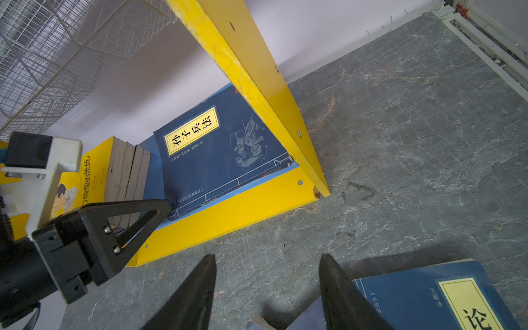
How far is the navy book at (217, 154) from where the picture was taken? 24.5 cm.
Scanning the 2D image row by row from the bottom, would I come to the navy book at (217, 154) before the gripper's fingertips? No.
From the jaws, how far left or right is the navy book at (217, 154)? Left 6.1 cm.
